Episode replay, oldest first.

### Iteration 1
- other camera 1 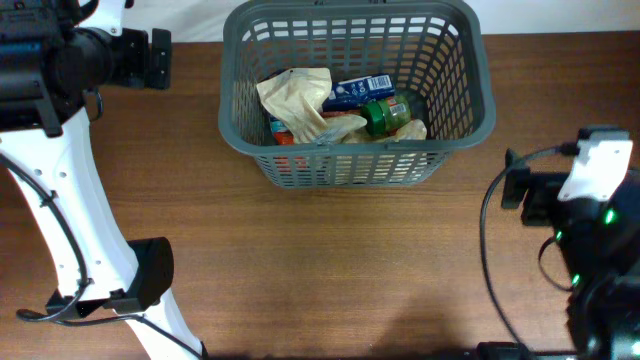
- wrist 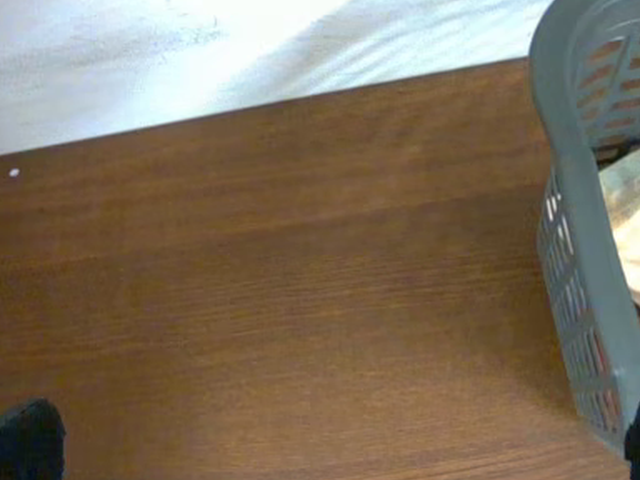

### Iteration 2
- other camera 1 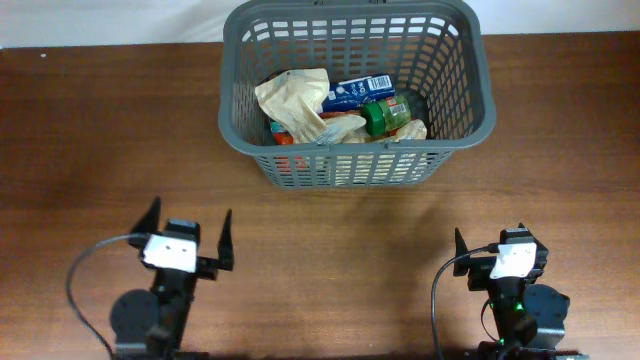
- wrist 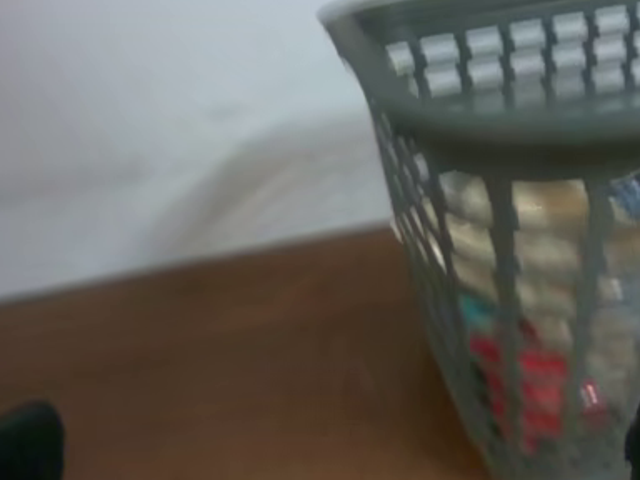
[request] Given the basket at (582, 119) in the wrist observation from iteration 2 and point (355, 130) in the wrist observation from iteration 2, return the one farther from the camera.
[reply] point (355, 130) in the wrist observation from iteration 2
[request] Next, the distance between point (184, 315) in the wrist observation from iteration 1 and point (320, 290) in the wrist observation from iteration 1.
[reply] 0.142 meters
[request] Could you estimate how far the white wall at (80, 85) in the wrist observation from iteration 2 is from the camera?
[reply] 0.563 meters
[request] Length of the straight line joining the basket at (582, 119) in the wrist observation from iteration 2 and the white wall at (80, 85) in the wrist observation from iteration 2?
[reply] 0.516 meters
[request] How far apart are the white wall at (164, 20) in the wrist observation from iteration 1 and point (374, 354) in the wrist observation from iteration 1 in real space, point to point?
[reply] 0.354 meters
